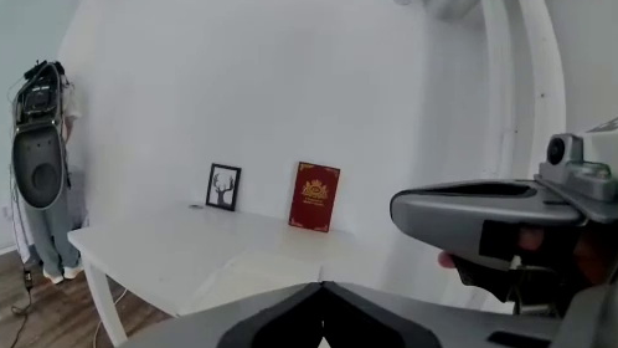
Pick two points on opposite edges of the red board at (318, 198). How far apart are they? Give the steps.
Physical size: about 17.3 cm
Edge pixels: (293, 193), (334, 201)
Apparent size = sqrt((334 - 293)^2 + (201 - 193)^2) = 42 px
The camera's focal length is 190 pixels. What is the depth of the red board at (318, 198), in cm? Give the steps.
Depth = focal length * physical size / apparent size = 190 * 17.3 / 42 = 78.3 cm
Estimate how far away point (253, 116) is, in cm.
79.2
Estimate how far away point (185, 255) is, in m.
0.393
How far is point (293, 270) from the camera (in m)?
0.448
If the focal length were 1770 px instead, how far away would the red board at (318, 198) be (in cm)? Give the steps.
Depth = focal length * physical size / apparent size = 1770 * 17.3 / 42 = 729.1 cm
